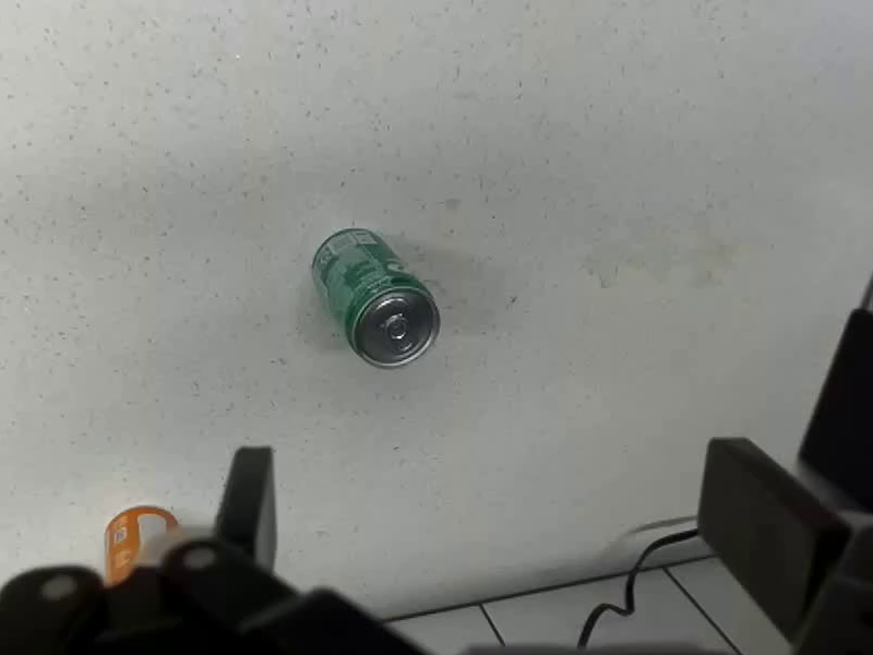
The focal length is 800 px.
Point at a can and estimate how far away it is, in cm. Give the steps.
Location: (377, 298)
Edge pixels: (338, 320), (409, 273)
Size in the image = √((409 − 338)² + (320 − 273)²) = 85 px
Actual size ≈ 5.1 cm
Distance = focal length × actual size ÷ size in the image = 800 × 5.1 ÷ 85 = 48.0 cm
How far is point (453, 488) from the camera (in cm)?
68.5
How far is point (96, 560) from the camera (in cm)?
62.2
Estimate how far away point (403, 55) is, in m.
0.493
